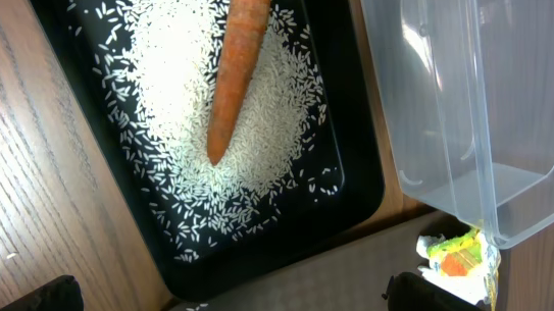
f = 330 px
Is the carrot within 34 cm of the gripper's fingertips in a straight line? (yes/no)
=> Yes
With respect to the picture, does the black tray at (319,215) head down or up to reach the carrot?
=> Up
To come in line with the gripper, should the black tray at (319,215) be moved right or left in this photo?
=> Left
